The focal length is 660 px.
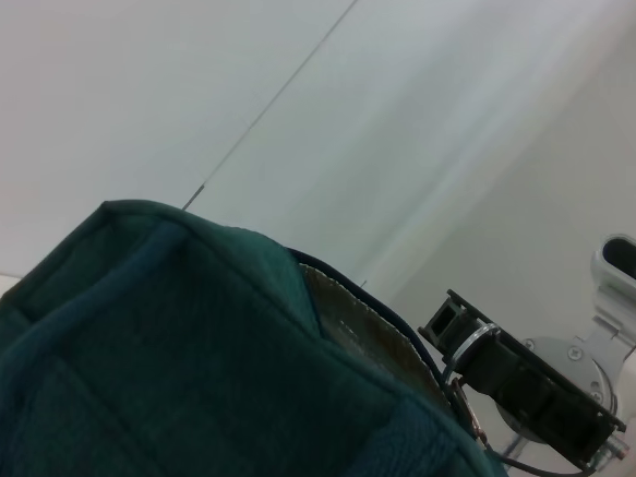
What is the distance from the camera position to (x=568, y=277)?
1.601 m

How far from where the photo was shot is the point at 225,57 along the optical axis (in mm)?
554

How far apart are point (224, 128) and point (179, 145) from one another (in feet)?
0.170

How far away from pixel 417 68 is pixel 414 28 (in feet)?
0.269

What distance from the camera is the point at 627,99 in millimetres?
1612

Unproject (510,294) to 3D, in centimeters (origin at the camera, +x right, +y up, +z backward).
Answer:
(46.6, -13.5, -162.6)

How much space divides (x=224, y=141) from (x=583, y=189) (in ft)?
4.004

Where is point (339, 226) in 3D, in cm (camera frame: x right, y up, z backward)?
(3.4, 1.9, -102.5)

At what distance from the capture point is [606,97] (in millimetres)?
1624

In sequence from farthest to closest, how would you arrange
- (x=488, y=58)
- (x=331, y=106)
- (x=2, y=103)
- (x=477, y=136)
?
1. (x=477, y=136)
2. (x=488, y=58)
3. (x=331, y=106)
4. (x=2, y=103)

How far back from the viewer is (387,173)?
1025 millimetres

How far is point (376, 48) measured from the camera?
73.6cm

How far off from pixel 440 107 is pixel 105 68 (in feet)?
2.085

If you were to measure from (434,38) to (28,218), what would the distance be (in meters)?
0.536

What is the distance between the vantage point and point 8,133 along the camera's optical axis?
17.44 inches

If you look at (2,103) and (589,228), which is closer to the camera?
(2,103)

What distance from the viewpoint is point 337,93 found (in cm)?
73.5

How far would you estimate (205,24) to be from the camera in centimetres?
51.1

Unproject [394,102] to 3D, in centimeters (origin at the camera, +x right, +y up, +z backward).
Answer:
(9.9, 17.7, -86.5)

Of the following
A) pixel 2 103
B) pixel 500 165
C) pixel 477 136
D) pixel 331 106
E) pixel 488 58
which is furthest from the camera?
pixel 500 165

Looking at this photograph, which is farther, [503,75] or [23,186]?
[503,75]

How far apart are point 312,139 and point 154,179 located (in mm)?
231

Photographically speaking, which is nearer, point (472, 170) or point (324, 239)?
point (324, 239)
